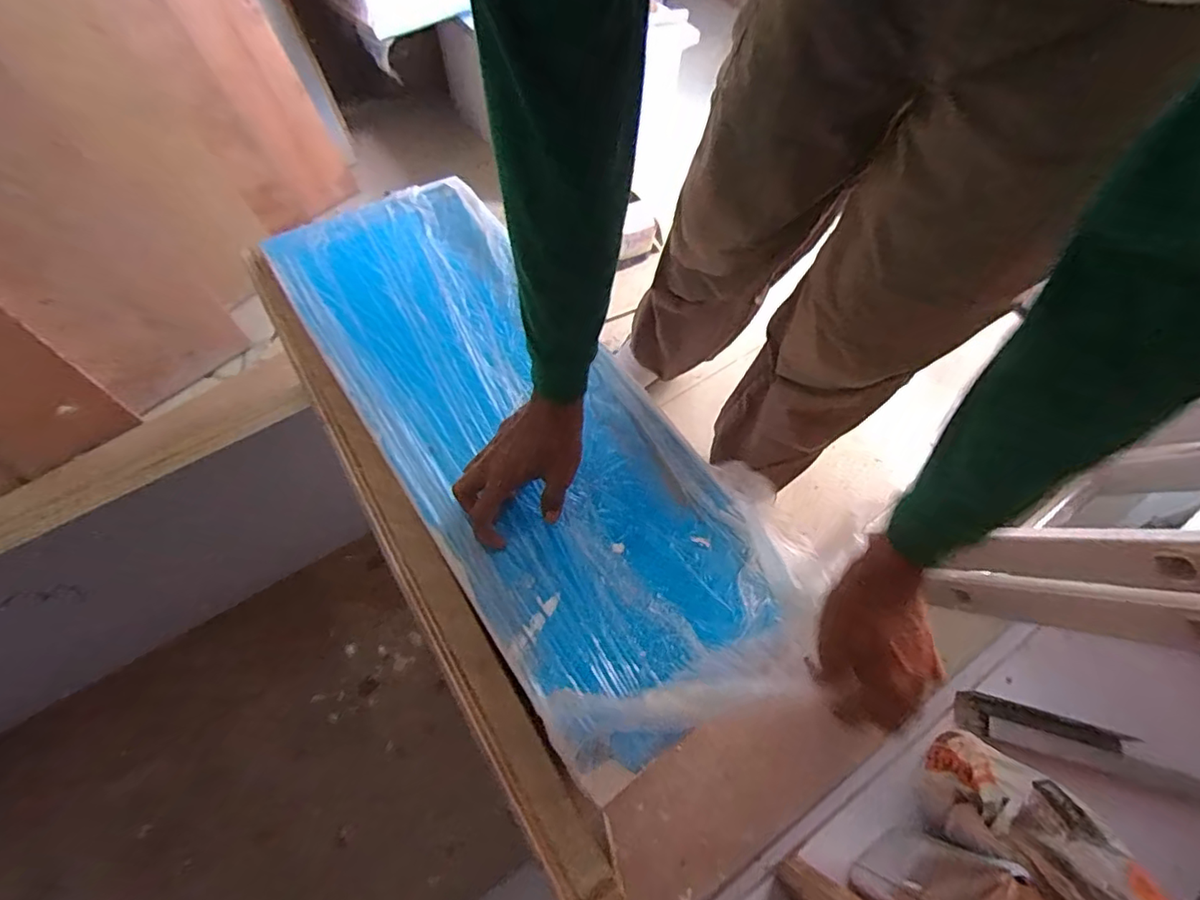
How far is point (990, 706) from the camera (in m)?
0.81
